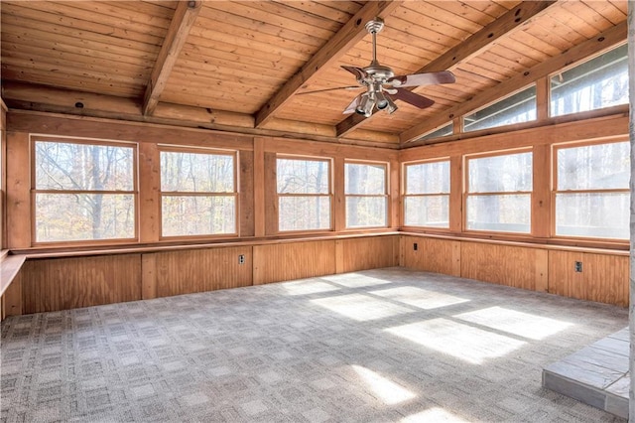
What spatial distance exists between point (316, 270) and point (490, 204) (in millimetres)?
3133

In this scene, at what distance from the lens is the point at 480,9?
4184 millimetres

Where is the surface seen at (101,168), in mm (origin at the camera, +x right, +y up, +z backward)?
(-2829, 566, -4930)

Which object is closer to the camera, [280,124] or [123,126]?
[123,126]

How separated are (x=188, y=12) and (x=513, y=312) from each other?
4.63 m

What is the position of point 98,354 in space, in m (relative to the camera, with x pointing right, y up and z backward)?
(-1.88, -1.23, -3.23)

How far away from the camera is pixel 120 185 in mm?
5043

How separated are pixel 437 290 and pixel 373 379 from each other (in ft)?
10.1

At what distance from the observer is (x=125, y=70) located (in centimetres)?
446

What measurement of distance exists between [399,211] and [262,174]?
10.2 feet

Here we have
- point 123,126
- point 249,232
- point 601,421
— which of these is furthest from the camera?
point 249,232

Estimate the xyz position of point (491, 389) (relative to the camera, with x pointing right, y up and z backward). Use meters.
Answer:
(1.20, -1.23, -2.59)

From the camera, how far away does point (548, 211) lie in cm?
543

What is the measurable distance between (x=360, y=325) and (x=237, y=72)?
3.45 meters

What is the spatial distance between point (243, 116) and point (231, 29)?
1.96 metres

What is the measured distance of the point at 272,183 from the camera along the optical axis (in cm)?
617

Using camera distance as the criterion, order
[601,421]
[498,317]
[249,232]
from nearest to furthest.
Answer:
[601,421] < [498,317] < [249,232]

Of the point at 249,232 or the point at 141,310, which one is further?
the point at 249,232

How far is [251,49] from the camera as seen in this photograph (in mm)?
4398

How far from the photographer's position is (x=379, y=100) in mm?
3383

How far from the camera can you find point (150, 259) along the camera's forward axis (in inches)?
203

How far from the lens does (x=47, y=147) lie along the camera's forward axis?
4.63 m

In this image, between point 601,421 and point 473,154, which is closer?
point 601,421
